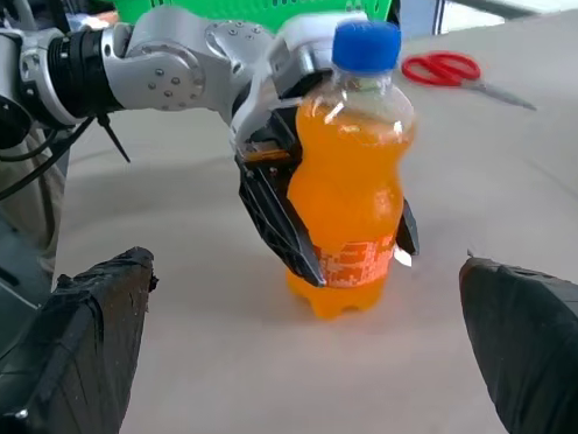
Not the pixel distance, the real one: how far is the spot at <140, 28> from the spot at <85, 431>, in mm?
~298mm
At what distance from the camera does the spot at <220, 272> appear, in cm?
~29.8cm
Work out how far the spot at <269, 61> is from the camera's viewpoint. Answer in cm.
~26.1cm
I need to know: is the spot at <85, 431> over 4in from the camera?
no
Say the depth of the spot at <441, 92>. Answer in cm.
~51.2cm
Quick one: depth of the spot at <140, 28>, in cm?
~30.7cm
